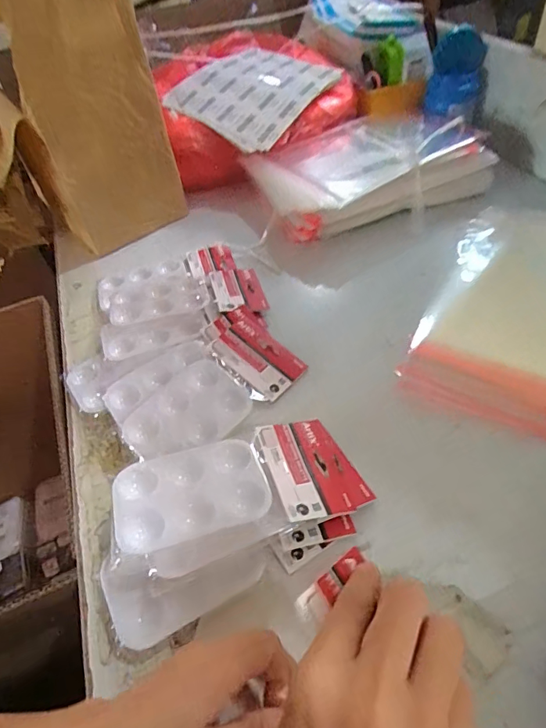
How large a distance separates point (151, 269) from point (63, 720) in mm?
529

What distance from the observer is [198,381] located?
19.32 inches

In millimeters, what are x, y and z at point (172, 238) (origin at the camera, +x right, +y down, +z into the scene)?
(-158, -197, 711)

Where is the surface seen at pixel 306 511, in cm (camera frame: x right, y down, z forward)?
(2.7, 12.1, 37.0)

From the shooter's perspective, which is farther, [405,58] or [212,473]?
[405,58]

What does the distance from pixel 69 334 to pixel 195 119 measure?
1.305ft

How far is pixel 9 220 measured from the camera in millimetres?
707

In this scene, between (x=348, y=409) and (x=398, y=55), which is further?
(x=398, y=55)

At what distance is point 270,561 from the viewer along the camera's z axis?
37.0cm

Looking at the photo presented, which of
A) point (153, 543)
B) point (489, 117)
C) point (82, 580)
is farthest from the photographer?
point (489, 117)

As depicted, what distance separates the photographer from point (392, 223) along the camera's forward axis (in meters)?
0.68

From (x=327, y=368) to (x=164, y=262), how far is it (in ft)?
1.01

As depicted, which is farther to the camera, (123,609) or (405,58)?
(405,58)

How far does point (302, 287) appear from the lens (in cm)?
61.4

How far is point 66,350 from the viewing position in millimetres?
579

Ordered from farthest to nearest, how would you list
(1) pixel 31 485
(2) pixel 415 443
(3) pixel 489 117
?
(1) pixel 31 485
(3) pixel 489 117
(2) pixel 415 443

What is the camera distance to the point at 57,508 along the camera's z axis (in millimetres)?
851

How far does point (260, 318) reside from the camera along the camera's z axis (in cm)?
56.9

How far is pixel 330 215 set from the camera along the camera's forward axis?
62.6cm

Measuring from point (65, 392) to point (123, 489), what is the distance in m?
0.20

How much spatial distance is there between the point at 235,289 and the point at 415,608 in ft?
1.57

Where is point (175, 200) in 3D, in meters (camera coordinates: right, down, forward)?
(-0.195, -0.328, 0.910)

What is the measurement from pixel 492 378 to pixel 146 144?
0.62 metres
